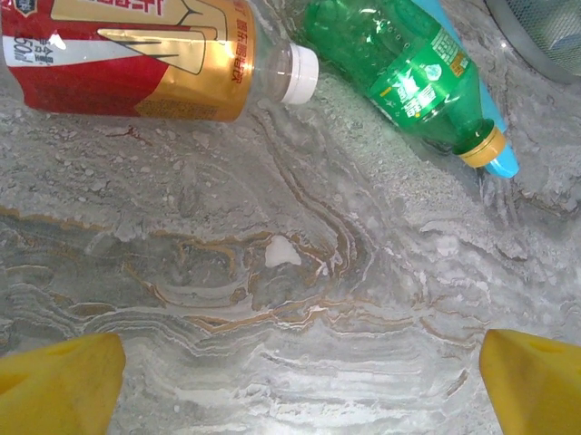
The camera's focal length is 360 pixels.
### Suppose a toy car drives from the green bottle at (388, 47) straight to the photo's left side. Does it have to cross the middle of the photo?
yes

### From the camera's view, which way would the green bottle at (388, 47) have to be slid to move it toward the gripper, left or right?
left

